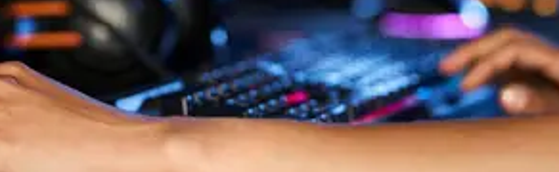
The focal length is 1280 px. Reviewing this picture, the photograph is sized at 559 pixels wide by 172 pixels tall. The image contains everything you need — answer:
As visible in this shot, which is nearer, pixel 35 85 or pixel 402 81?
pixel 35 85

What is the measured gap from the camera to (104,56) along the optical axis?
1067 millimetres

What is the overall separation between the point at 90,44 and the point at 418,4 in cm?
57

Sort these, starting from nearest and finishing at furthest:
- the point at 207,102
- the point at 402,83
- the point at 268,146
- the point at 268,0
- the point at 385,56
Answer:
the point at 268,146, the point at 207,102, the point at 402,83, the point at 385,56, the point at 268,0

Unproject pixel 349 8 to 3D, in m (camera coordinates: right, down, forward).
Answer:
(0.09, -0.10, 1.69)

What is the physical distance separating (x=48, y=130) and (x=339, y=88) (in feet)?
1.11

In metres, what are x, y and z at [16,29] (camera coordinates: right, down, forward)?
(-0.24, -0.05, 1.13)

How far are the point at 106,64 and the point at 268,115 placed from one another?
33 cm

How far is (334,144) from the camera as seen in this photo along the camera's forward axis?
576 millimetres

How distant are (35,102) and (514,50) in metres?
0.49

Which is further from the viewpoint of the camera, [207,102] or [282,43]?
[282,43]

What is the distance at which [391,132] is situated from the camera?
592mm

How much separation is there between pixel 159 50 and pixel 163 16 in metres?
0.03

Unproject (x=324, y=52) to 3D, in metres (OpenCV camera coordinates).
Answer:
(0.04, -0.03, 1.13)

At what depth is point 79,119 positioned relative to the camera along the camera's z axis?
0.61 m

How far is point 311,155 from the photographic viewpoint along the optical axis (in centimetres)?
57

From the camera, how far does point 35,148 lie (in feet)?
1.93

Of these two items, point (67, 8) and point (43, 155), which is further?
point (67, 8)

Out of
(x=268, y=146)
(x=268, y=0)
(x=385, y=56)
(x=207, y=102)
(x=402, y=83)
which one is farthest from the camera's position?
(x=268, y=0)

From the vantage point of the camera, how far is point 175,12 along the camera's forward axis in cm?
116

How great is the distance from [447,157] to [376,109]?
0.28m

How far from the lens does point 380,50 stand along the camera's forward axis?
1.20 m

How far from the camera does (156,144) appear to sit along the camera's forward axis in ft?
1.91
